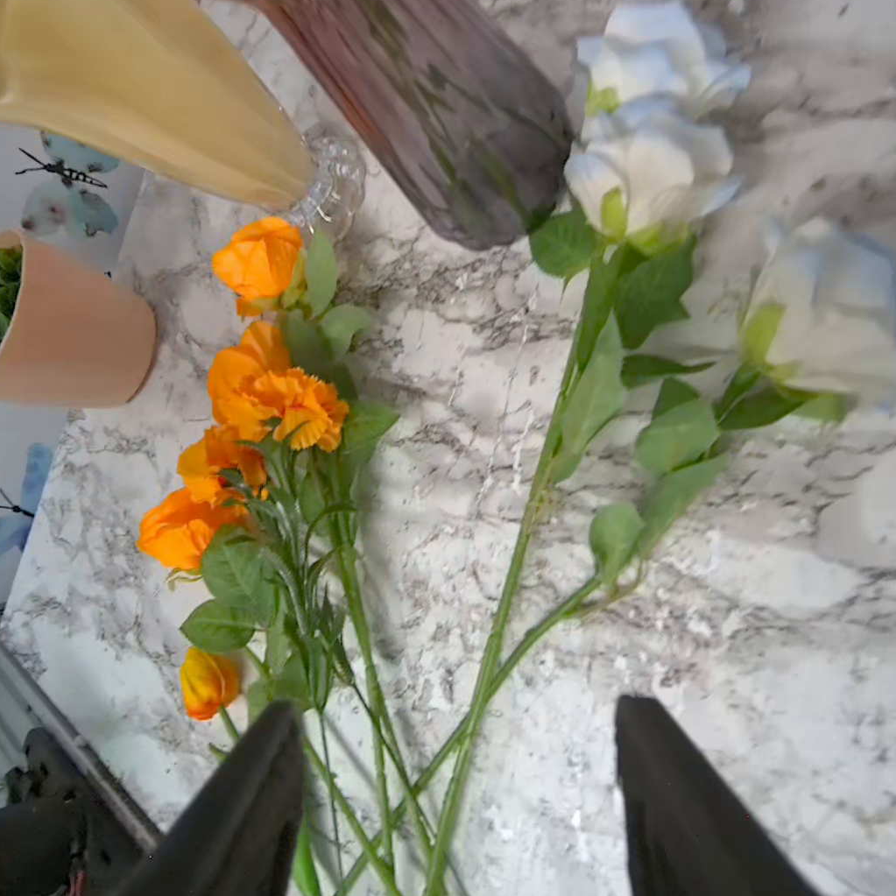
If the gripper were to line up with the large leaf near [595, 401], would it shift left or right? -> Right
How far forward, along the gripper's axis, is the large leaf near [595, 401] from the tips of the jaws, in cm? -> 16.9 cm
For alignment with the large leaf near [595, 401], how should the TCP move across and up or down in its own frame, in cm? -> 6.4 cm right and 2.6 cm down
